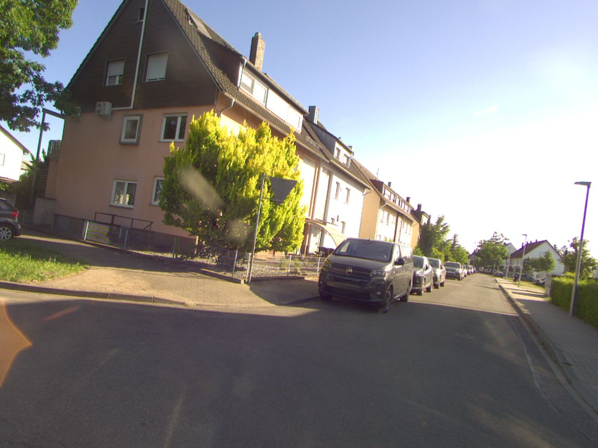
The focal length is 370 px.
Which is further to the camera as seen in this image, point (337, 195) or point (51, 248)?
point (337, 195)

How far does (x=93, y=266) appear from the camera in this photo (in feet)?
30.1

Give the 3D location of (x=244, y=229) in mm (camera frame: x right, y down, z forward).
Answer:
(-1971, 191, 13197)

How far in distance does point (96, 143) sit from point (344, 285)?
16196 mm

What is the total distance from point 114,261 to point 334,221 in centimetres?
1998

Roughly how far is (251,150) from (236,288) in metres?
4.48

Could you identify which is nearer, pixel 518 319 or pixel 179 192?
pixel 179 192

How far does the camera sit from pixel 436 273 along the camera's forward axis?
69.0ft

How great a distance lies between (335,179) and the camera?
27.8 m

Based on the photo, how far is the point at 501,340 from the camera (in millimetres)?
8594

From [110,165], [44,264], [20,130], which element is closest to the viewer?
[44,264]

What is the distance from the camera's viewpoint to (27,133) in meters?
15.6

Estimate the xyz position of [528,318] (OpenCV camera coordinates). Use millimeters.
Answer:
(7858, 3141, 12964)

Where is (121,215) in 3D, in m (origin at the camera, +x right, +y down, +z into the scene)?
(-8.67, -0.40, 17.63)

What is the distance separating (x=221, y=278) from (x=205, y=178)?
3.34 m

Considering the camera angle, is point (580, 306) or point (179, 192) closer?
point (179, 192)

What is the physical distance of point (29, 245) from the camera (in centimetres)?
1066

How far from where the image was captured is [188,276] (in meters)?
9.90

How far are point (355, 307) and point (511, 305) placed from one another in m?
12.1

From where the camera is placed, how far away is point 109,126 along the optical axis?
18.6m

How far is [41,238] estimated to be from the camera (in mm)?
13733

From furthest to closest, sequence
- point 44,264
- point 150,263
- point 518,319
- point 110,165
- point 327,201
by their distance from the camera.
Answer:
point 327,201
point 110,165
point 518,319
point 150,263
point 44,264

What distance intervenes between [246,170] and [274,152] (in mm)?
1243
